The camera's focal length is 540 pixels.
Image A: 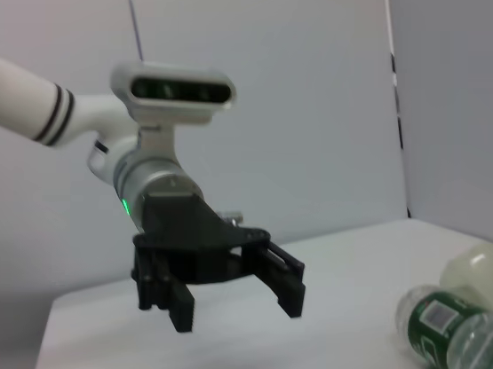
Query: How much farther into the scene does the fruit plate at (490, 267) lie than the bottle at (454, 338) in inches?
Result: 6.0 inches.
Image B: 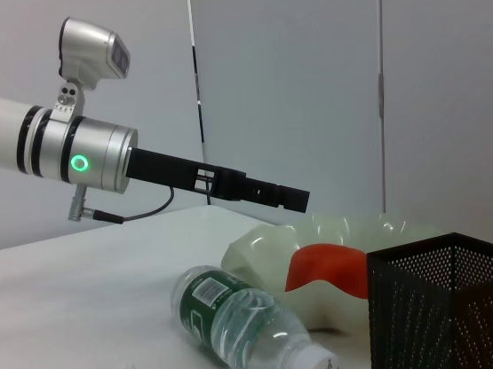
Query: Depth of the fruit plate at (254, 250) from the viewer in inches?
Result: 22.5 inches.
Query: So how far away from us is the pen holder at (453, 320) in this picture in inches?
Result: 10.9 inches.
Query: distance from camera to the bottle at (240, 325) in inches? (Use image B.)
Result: 15.4 inches.
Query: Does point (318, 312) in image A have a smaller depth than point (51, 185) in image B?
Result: Yes.
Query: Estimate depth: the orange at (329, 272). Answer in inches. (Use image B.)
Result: 17.6 inches.
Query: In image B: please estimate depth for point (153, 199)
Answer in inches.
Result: 35.5 inches.
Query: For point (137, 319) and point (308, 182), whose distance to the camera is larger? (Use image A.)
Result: Point (308, 182).
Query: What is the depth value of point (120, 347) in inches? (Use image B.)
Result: 18.5 inches.
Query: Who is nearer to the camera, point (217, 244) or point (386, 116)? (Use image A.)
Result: Point (217, 244).
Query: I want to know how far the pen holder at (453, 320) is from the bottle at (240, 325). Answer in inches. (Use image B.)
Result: 6.4 inches.
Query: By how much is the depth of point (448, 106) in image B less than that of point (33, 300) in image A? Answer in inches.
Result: 11.5 inches.
